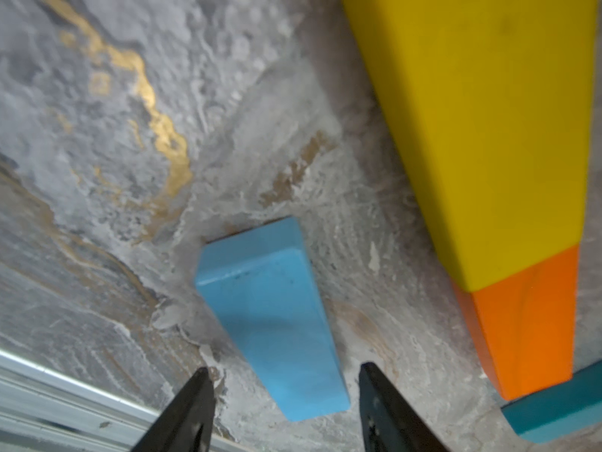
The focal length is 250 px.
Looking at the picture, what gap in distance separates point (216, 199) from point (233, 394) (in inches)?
3.88

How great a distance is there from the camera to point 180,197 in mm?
63

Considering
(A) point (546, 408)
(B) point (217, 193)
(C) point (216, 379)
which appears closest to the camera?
(B) point (217, 193)

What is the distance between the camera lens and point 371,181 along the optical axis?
0.068 metres

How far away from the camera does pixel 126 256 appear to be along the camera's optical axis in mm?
70

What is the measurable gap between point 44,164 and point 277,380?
0.088 metres

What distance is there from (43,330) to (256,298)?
0.080 m

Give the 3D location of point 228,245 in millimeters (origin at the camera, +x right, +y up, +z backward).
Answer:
(-20, -5, -67)

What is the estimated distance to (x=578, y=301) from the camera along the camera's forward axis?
111 mm

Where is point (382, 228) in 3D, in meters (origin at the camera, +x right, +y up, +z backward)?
(0.024, -0.001, -0.077)

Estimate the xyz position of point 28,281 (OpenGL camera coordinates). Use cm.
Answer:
(-8.1, -1.5, -6.9)

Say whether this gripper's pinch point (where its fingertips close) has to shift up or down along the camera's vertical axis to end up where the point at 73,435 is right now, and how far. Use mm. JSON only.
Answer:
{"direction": "down", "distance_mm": 50}

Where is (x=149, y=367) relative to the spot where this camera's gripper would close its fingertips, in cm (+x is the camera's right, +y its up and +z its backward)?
(-5.7, -0.2, -0.5)

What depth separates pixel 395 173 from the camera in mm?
68

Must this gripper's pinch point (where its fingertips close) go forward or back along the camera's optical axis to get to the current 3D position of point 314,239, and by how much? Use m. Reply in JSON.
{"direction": "back", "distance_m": 0.018}

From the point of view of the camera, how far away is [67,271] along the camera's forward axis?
6.9 cm

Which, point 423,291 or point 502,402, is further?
point 502,402

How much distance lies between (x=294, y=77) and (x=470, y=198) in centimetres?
4.4

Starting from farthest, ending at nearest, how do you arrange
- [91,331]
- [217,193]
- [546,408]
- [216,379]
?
[546,408]
[216,379]
[91,331]
[217,193]

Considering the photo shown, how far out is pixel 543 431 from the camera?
5.91 inches

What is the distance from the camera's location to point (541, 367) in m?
0.106

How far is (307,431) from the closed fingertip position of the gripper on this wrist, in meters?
0.087

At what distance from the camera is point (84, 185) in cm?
5.8

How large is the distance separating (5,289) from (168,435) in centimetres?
6.5

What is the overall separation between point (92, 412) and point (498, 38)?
0.604 ft

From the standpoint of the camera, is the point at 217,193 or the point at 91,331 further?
the point at 91,331

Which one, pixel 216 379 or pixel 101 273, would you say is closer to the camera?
pixel 101 273
